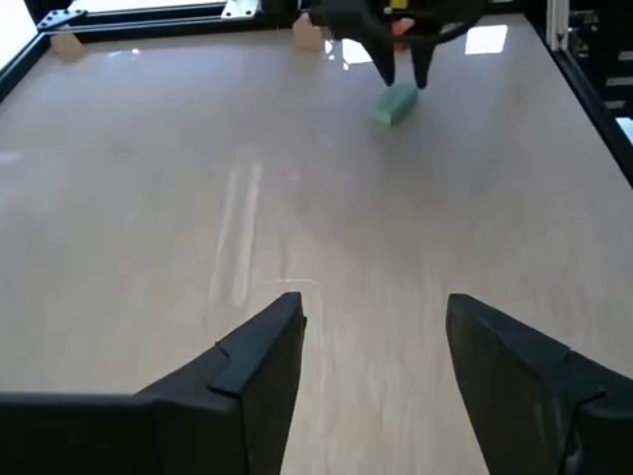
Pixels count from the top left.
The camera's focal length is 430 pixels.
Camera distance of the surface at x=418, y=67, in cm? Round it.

about 43 cm

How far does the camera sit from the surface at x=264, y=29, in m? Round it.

about 0.64 m

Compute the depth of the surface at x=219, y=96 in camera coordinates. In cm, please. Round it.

about 54 cm

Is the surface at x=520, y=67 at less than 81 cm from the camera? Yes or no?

yes

